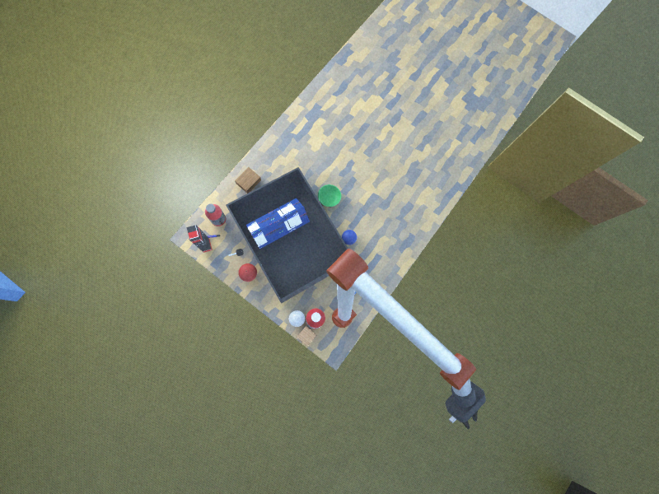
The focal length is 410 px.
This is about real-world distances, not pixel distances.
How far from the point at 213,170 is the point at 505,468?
233.7 cm

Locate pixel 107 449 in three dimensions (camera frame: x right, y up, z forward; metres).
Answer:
(-1.137, -1.040, 2.097)

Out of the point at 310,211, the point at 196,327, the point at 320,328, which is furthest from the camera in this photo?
the point at 196,327

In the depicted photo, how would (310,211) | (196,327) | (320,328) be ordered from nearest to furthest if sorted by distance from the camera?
1. (320,328)
2. (310,211)
3. (196,327)

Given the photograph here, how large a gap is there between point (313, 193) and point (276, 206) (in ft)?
0.520

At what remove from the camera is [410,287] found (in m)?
2.375

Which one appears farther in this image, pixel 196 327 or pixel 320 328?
pixel 196 327

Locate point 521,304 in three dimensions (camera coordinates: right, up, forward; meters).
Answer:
(1.123, -0.334, 2.390)

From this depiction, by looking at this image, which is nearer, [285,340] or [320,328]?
[320,328]

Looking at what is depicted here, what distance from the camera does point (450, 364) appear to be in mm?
886

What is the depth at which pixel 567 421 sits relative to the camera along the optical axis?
2.255 metres

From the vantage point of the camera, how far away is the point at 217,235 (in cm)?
150.9

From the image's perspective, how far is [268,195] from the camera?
1559 mm

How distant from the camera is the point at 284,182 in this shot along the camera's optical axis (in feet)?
5.116

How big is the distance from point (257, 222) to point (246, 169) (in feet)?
0.760

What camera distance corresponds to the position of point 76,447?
2091 millimetres

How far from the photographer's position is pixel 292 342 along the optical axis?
2268mm

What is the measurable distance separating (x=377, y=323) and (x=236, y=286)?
107.8cm

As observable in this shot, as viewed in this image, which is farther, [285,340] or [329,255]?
[285,340]

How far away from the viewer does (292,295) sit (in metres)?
1.455

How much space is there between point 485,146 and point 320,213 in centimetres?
73.5

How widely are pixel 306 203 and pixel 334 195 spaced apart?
0.360ft

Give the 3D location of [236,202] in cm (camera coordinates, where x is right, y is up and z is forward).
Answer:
(-33.6, 16.3, 148.3)
